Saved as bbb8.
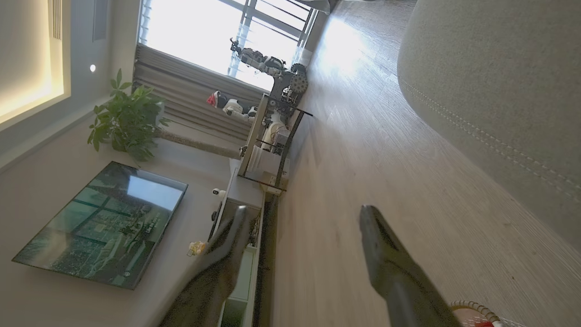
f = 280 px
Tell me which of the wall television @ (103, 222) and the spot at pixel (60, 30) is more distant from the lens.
the spot at pixel (60, 30)
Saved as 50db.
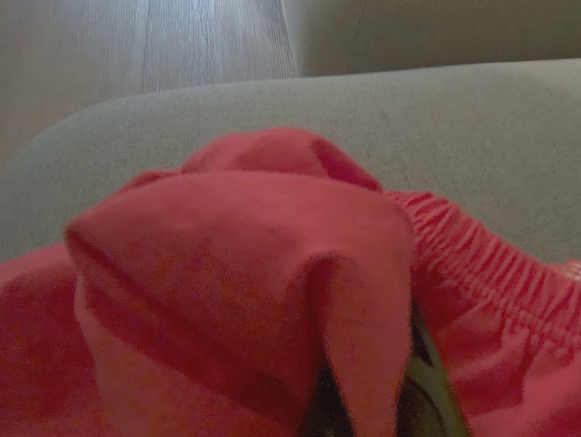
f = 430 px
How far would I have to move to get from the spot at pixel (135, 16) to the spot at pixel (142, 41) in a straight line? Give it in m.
~0.1m
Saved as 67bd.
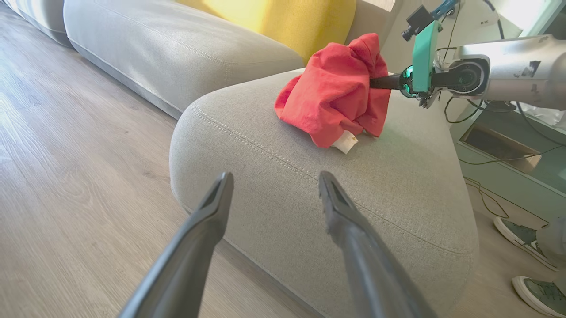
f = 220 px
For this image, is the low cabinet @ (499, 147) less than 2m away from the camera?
yes
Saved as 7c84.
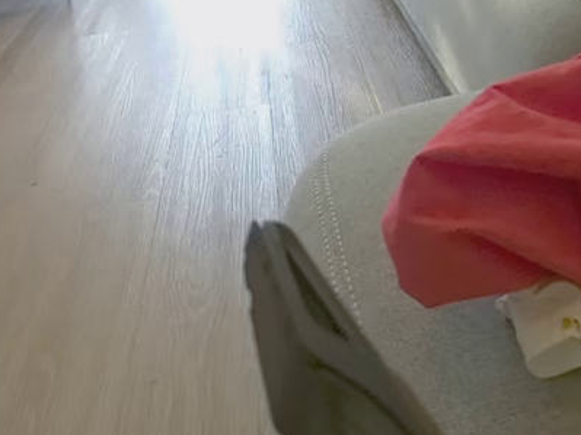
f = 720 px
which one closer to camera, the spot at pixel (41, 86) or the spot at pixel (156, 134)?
the spot at pixel (156, 134)
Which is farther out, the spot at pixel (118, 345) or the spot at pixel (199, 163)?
the spot at pixel (199, 163)
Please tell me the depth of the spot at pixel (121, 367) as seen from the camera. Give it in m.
~0.8m
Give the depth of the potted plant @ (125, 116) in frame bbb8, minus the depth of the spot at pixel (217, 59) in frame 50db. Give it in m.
1.9m
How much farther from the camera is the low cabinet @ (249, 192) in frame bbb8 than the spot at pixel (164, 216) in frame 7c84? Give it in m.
1.5m
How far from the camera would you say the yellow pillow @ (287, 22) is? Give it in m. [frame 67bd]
~1.0m
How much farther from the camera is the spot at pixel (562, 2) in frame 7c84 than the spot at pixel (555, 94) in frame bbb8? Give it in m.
0.5m
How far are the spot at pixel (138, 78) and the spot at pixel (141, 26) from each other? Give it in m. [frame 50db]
~0.2m
